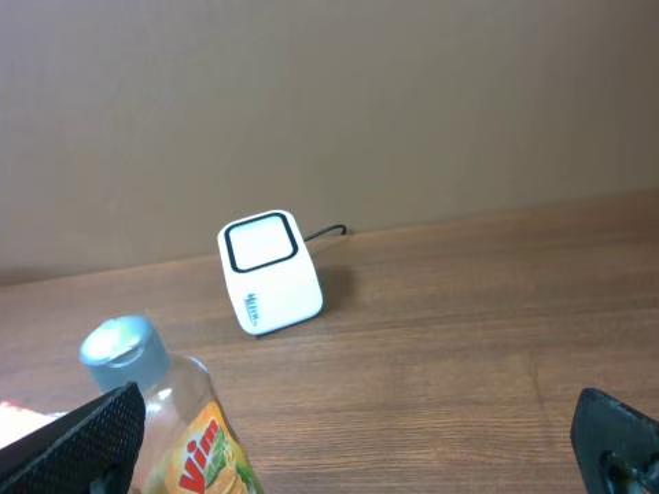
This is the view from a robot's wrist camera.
Input: Flicking between left and right images of a stereo camera here, which would appear to jump less: the white barcode scanner or the bottle at column 192, row 459?
Output: the white barcode scanner
Input: If the camera faces along -z, as in OpenGL, which would have the smaller z coordinate, the white barcode scanner or the bottle at column 192, row 459?
Output: the white barcode scanner
Input: When the bottle at column 192, row 459 is dragged toward the photo's centre, which side of it leads, right or left?
Output: right
Input: If the camera were rotated 180 degrees about its viewing axis, would the white barcode scanner appear to the right of the gripper?
Output: yes
